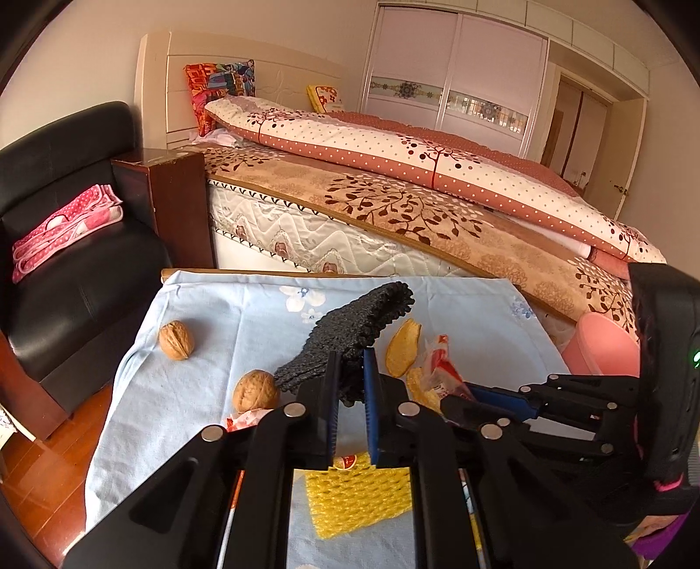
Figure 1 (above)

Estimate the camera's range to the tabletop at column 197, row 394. 183mm
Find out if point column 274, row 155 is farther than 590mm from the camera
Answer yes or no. Yes
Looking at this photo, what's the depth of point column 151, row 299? 564mm
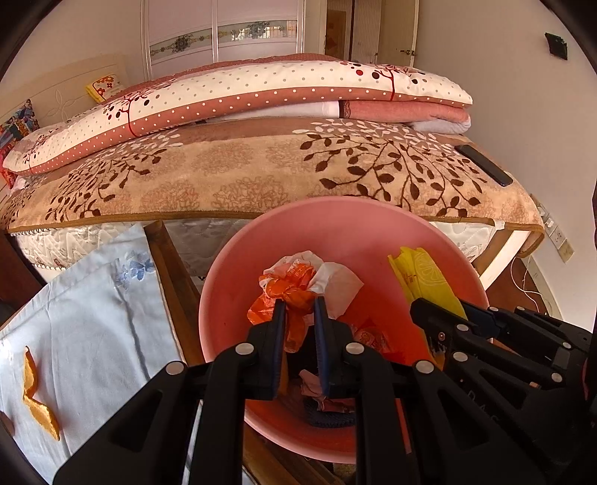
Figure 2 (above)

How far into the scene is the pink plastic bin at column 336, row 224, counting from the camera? 238mm
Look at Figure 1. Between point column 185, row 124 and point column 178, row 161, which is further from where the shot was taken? Point column 185, row 124
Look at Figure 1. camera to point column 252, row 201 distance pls 650mm
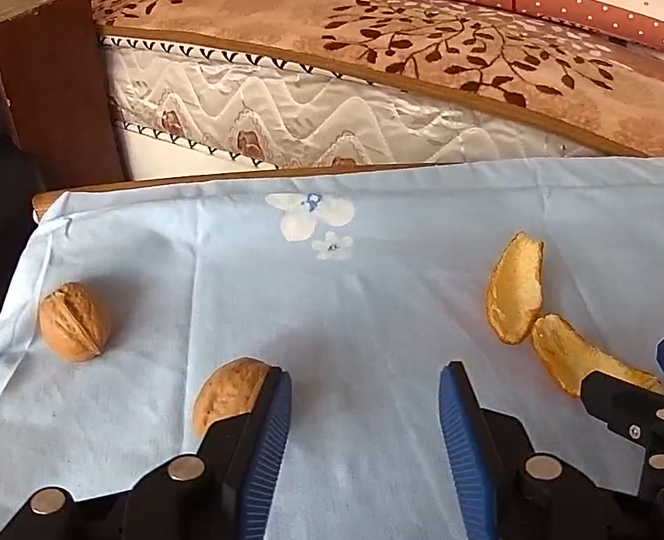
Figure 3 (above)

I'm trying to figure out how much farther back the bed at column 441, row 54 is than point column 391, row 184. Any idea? 195mm
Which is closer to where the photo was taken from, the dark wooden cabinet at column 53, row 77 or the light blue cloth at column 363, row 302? The light blue cloth
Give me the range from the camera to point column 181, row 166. 758mm
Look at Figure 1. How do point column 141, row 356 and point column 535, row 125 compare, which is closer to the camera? Point column 141, row 356
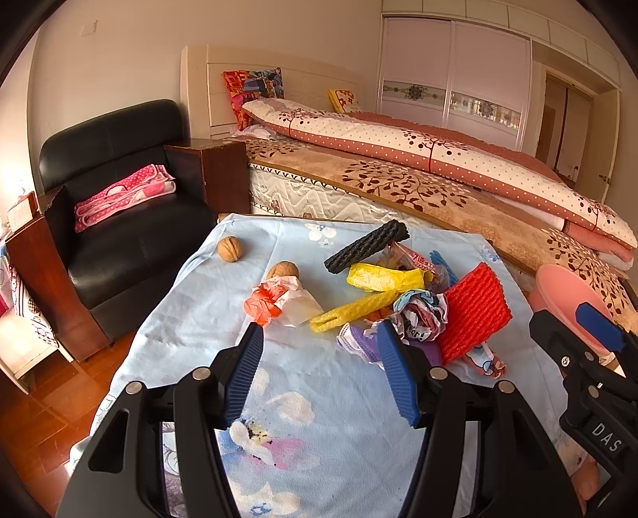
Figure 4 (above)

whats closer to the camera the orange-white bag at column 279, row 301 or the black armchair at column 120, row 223 The orange-white bag
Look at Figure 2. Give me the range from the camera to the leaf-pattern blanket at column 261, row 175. 306mm
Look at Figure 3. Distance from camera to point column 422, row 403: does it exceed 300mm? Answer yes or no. No
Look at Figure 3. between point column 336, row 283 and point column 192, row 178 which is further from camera Point column 192, row 178
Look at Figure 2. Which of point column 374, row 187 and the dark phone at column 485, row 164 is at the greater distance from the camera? The dark phone at column 485, row 164
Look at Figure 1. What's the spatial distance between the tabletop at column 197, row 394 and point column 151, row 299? 554mm
